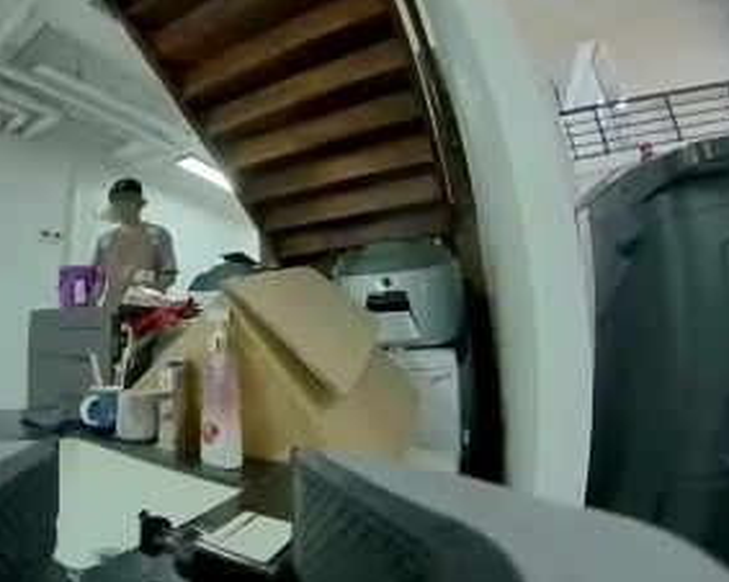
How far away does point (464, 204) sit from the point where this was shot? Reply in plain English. From the viewpoint of this photo, point (464, 204) is 2.52 meters away.
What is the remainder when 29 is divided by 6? The remainder is 5, since 6 times 4 is 24.
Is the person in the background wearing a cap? Yes, a dark cap.
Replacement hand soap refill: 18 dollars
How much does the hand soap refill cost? 18 dollars
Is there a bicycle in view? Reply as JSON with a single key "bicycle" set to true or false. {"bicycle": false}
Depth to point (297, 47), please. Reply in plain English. Relative to the camera, point (297, 47) sits at a depth of 1.68 meters.
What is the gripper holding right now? The gripper doesn't appear to be holding anything.
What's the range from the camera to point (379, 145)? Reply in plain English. Point (379, 145) has a depth from the camera of 2.20 meters.
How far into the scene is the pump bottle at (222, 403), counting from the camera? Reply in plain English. The pump bottle at (222, 403) lies at roughly 0.59 meters from the camera.
